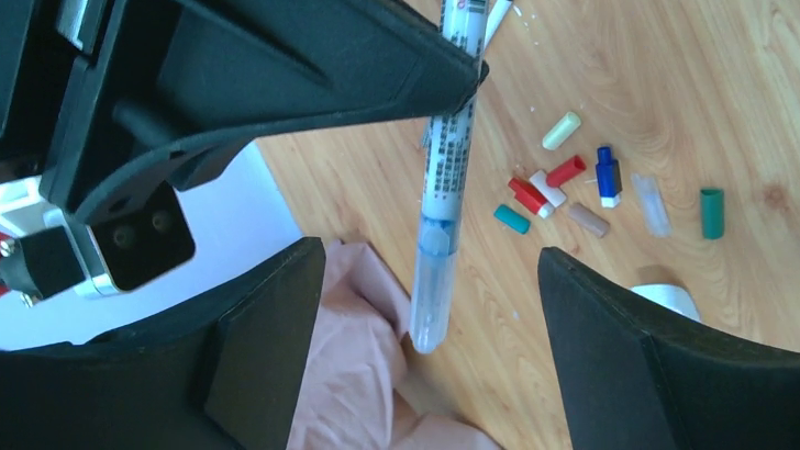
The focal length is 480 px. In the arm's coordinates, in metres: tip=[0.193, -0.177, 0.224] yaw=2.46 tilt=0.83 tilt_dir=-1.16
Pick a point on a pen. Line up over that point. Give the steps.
Pen: pixel (463, 4)
Spot straight below the gripper: (681, 98)
Offset right in the picture ≈ 0.005 m, after correcting for the viewing angle (in raw pixels, the point is left of the landing spot)
Offset up in the picture ≈ 0.073 m
Picture right, in the arm's axes = (cos(yaw), sin(yaw)) = (cos(2.46), sin(2.46)) = (-0.777, 0.630)
Picture up, in the arm's axes = (-sin(yaw), cos(yaw)) = (-0.630, -0.777)
Move = offset right × picture right + offset up × picture up = 0.005 × (-0.777, 0.630) + 0.073 × (-0.630, -0.777) = (-0.050, -0.054) m
New position = tip + move = (0.193, -0.177) + (-0.050, -0.054) = (0.143, -0.231) m
Length of the move = √((-0.050)² + (-0.054)²) = 0.074 m
Lined up before the move (within 0.02 m)? 0.074 ≥ 0.02, so no
